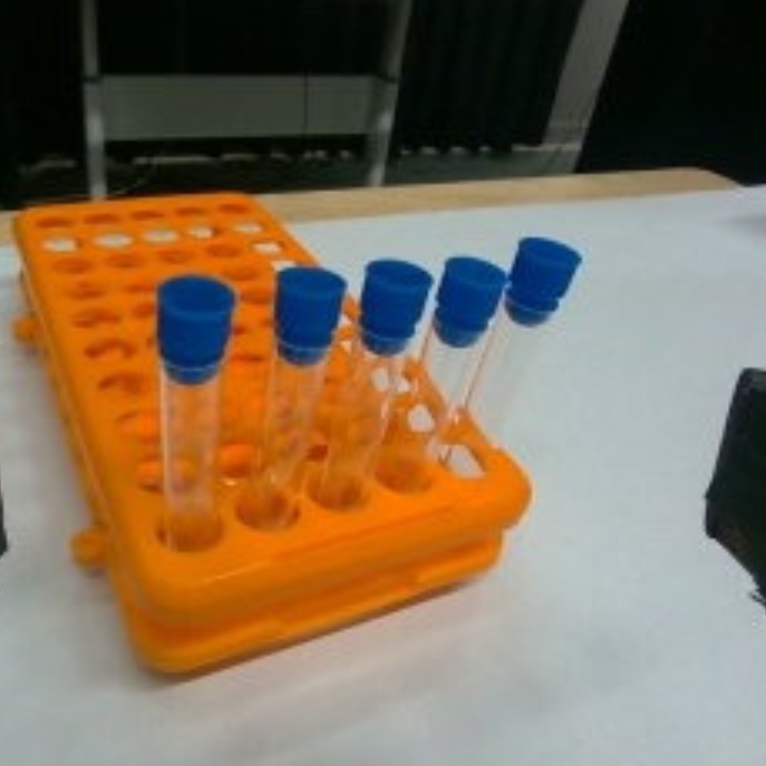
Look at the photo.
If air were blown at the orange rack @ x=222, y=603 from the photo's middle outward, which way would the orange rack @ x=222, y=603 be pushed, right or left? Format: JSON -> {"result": "left"}
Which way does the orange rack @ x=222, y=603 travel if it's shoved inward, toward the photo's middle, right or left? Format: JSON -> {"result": "right"}
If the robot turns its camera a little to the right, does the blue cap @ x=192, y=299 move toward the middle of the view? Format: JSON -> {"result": "no"}
